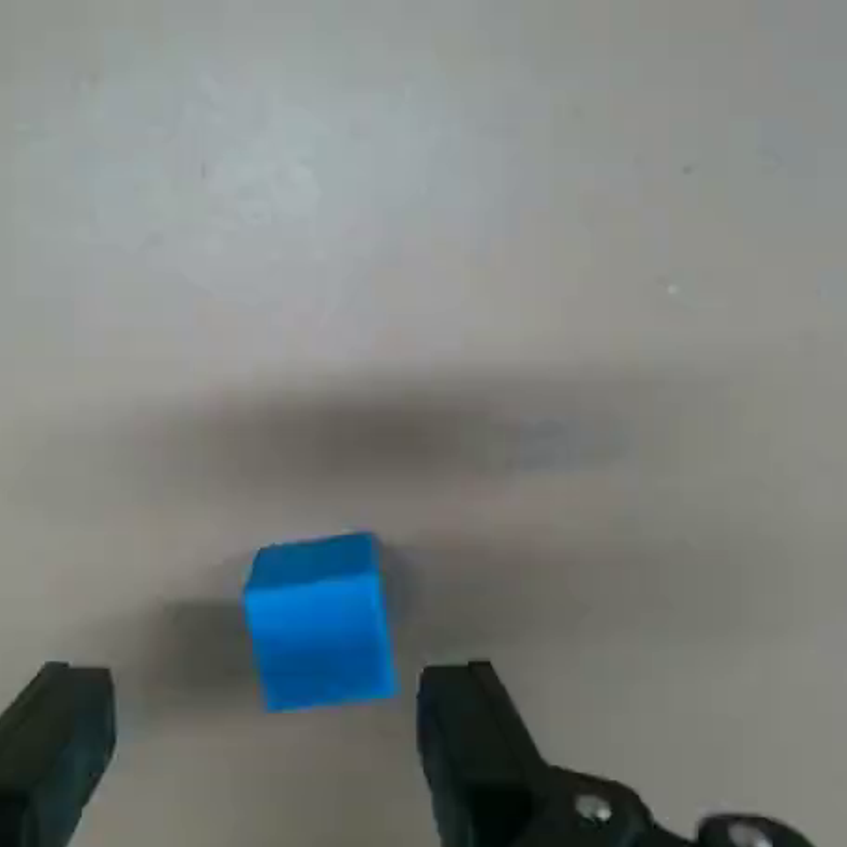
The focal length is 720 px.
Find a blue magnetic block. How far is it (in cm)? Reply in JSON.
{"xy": [314, 593], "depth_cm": 17.7}
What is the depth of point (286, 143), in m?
0.190
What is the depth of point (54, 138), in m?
0.191
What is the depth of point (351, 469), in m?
0.208
